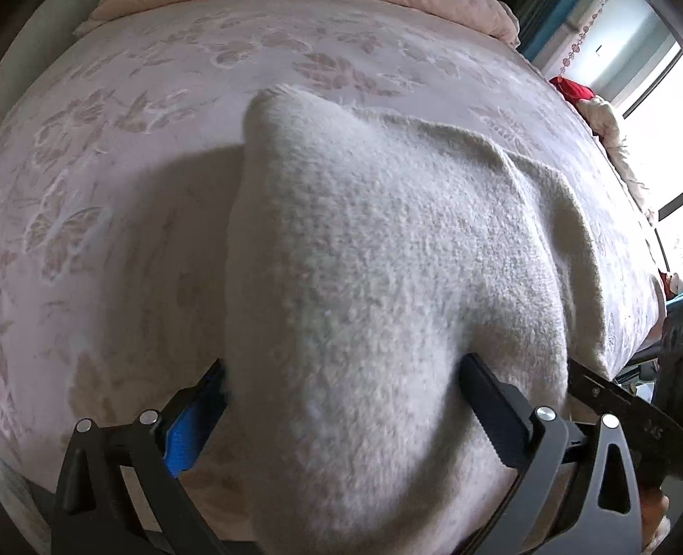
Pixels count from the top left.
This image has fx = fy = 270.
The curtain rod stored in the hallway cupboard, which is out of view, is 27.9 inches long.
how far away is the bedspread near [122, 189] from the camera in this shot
15.4 cm.
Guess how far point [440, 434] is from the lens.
9.5 cm.
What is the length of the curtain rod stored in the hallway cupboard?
27.9 inches
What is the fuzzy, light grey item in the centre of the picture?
A soft cloth
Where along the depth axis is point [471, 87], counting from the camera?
32.8 cm.
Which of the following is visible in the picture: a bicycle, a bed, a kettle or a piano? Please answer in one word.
Bed
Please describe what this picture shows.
A light grey, fuzzy cloth is held up by a dark gripper in front of a bed covered with a pale, floral-patterned fabric.
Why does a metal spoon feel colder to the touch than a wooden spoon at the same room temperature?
Metal conducts heat away from the hand more quickly than wood does.
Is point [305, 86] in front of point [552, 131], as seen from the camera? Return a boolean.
True
